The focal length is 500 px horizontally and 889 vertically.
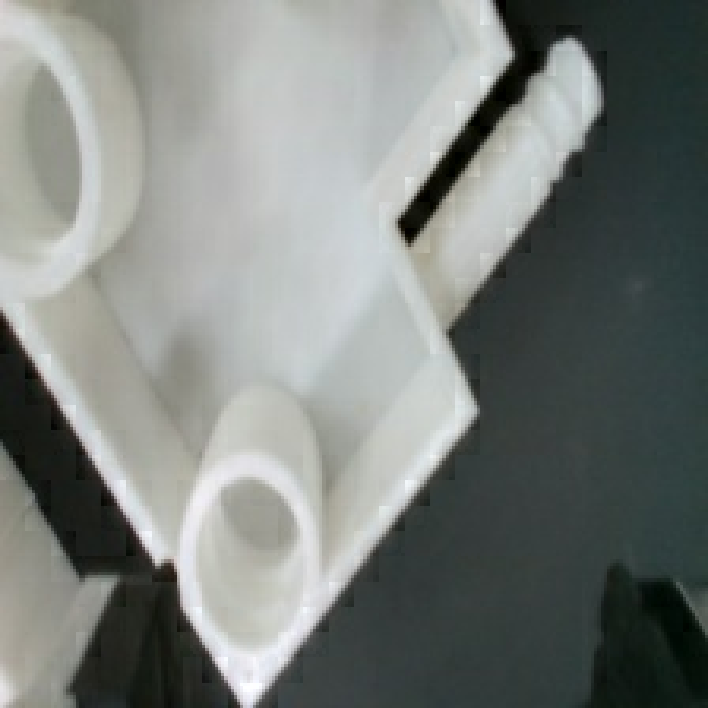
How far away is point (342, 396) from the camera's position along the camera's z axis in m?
0.140

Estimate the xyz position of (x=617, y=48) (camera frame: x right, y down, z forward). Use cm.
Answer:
(6.7, -4.4, 13.0)

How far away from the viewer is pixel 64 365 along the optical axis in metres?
0.109

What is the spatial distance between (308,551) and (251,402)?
2.9 centimetres

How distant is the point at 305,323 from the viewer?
136mm

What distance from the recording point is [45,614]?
0.438 feet

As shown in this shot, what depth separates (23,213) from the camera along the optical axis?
11.7 centimetres

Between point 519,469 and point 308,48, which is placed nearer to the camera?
point 308,48

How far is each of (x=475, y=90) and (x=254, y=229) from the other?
61 mm

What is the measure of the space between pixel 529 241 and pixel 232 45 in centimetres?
8.3

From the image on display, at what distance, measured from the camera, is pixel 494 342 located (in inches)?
5.56

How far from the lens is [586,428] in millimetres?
146

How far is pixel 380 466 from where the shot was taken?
0.413ft

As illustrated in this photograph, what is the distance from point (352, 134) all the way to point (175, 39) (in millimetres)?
46

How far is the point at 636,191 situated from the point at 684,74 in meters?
0.020

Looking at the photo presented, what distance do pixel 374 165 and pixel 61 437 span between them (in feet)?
0.317

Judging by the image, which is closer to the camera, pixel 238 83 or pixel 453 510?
pixel 238 83

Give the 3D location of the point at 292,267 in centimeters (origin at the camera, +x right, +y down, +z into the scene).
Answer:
(-1.8, -1.2, 13.4)

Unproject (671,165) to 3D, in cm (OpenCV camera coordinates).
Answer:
(8.4, -2.8, 13.5)

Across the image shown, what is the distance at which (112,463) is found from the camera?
0.366 ft
